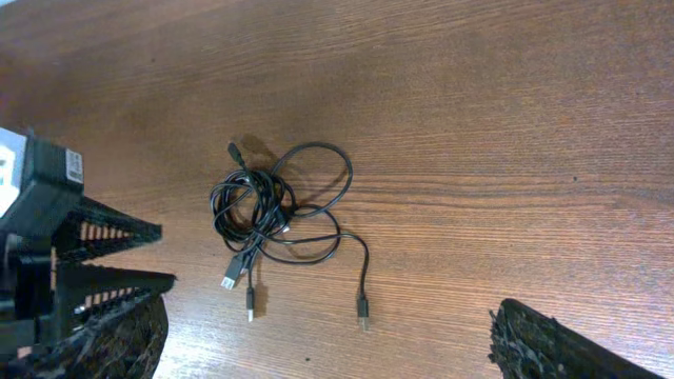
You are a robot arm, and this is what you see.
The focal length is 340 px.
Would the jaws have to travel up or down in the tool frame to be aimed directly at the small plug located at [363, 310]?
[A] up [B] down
[B] down
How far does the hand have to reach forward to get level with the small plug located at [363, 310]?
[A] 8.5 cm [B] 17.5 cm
[B] 17.5 cm
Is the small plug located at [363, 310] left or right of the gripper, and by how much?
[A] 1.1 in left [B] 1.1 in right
[B] 1.1 in right
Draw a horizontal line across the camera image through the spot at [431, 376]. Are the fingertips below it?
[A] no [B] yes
[A] no
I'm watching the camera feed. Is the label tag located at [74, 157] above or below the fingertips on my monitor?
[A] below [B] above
[B] above
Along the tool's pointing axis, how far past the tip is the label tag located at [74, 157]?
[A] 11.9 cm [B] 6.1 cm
[A] 11.9 cm
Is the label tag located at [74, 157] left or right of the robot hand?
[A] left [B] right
[A] left
